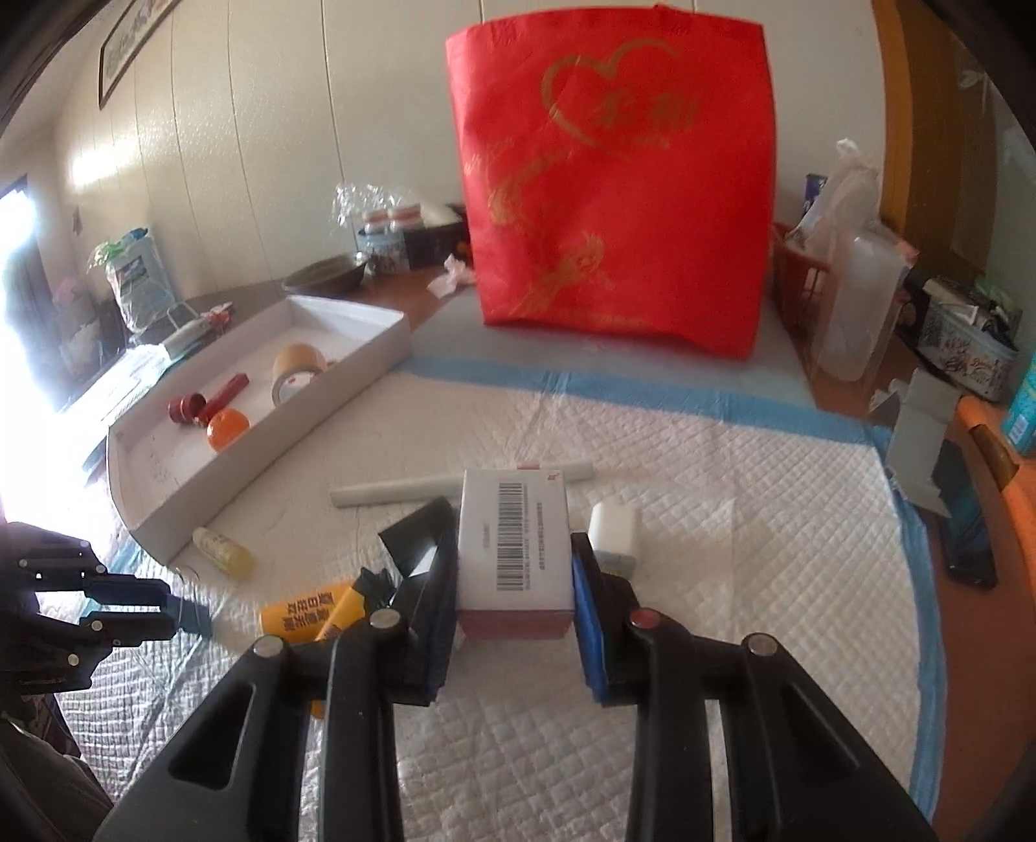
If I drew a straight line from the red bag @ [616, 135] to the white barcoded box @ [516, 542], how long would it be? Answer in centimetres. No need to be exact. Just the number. 28
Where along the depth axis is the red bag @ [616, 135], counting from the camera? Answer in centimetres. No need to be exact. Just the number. 22
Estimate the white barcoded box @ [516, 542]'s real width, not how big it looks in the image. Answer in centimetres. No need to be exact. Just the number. 3
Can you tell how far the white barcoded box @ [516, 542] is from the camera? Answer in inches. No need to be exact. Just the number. 4
